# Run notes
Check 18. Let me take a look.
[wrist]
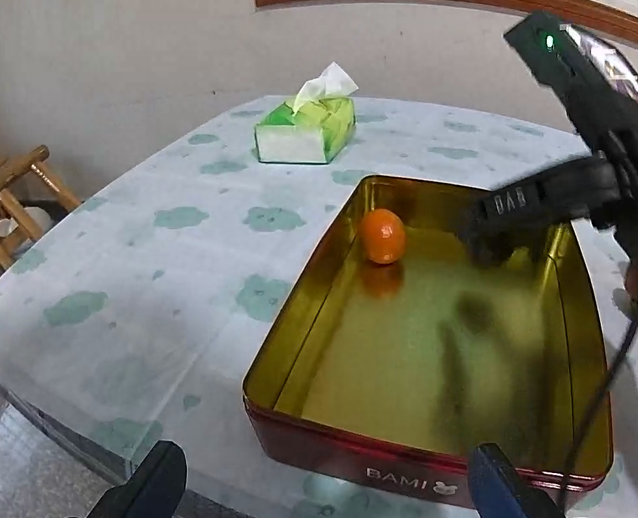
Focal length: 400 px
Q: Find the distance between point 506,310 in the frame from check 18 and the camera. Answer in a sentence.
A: The depth is 26.6 centimeters.
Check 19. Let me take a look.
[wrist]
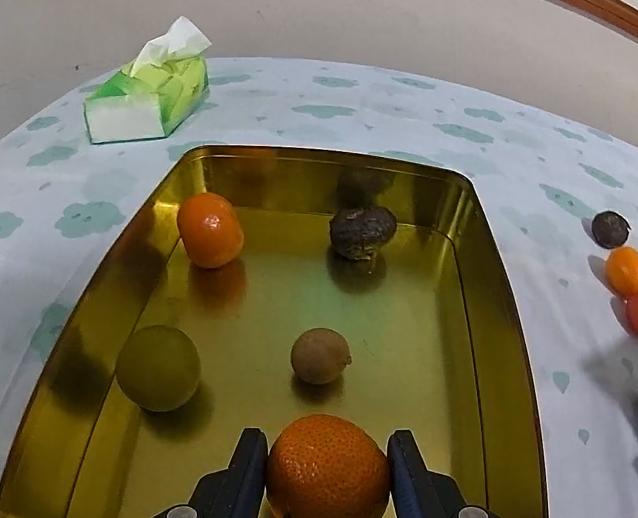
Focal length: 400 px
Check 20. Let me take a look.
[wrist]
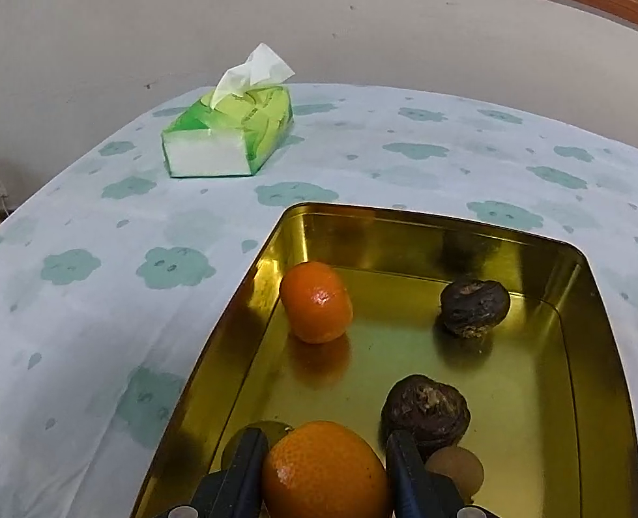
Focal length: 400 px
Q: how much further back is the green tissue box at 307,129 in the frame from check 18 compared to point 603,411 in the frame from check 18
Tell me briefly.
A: Roughly 32.2 centimeters farther from the camera.
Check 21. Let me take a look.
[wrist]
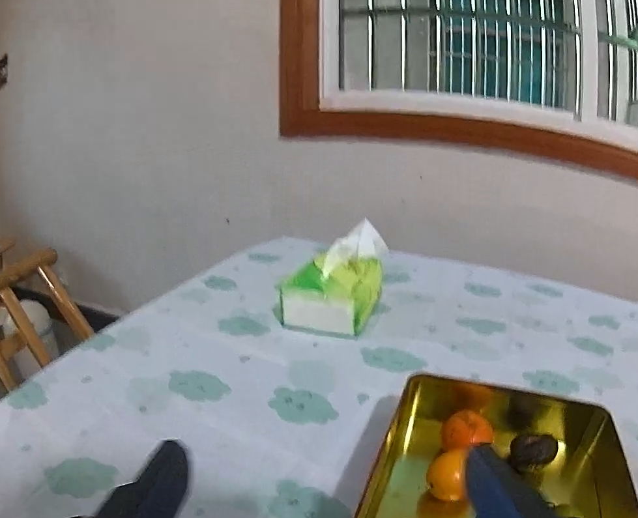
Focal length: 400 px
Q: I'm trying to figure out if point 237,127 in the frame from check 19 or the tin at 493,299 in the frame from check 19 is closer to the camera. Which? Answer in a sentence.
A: The tin at 493,299 in the frame from check 19 is closer.
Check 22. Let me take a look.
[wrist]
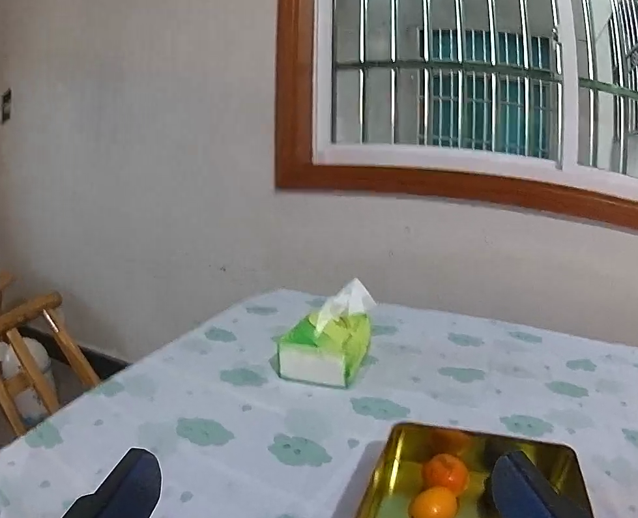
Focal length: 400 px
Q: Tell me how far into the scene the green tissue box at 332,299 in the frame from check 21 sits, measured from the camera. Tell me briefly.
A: 45.0 centimeters, roughly.
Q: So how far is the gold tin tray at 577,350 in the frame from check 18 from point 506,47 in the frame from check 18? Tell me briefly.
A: approx 79.8 centimeters
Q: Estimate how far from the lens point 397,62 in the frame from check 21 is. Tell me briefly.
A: Estimated at 106.2 centimeters.
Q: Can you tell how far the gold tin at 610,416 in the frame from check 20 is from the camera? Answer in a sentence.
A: The camera is 13.0 centimeters from the gold tin at 610,416 in the frame from check 20.
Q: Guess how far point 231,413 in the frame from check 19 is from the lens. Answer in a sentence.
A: I'd say 16.2 centimeters.
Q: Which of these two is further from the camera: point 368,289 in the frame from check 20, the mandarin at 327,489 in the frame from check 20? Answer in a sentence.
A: Point 368,289 in the frame from check 20 is further.
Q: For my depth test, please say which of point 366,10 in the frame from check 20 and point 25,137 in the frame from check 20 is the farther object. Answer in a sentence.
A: Point 25,137 in the frame from check 20 is deeper.
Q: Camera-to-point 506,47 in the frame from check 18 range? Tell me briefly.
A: 74.1 centimeters or so.
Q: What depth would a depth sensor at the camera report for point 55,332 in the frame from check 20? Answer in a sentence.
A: I'd say 23.4 centimeters.
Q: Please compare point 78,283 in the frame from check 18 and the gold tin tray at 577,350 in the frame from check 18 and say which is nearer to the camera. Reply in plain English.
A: The gold tin tray at 577,350 in the frame from check 18, by the look of it.
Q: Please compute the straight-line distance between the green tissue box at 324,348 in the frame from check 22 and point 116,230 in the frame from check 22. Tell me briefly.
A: Roughly 125.2 centimeters in a straight line.
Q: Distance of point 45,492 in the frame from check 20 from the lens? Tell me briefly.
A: Close to 14.6 centimeters.
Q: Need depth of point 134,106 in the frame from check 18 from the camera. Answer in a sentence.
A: It's roughly 127.6 centimeters from the lens.
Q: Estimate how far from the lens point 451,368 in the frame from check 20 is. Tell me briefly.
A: Roughly 19.7 centimeters from the viewpoint.
